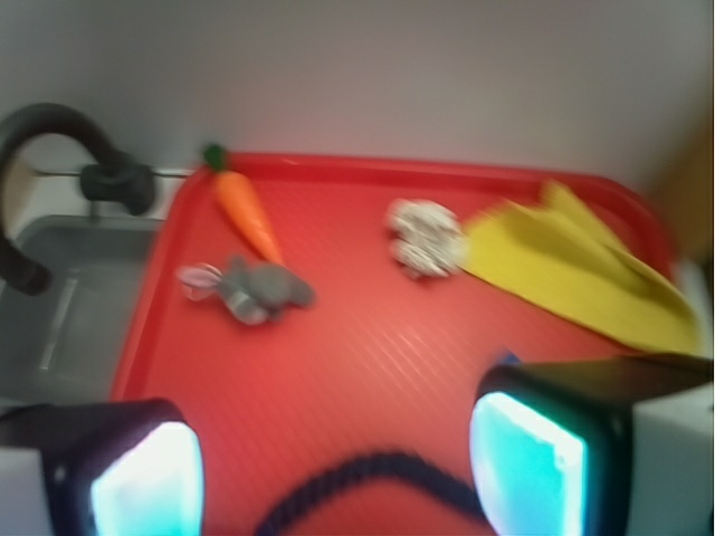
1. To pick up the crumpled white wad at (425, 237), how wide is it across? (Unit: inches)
2.1 inches
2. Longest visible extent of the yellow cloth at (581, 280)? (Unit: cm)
18.0 centimeters
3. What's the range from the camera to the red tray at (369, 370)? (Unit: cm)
26.2 centimeters
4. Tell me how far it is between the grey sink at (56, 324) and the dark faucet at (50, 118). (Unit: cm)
16.4 centimeters
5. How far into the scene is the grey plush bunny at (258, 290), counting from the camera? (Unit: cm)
24.6 centimeters
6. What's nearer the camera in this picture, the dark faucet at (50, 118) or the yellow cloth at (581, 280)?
the dark faucet
